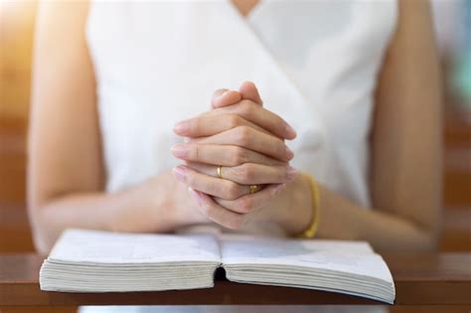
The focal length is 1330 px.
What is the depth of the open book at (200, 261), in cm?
87.0
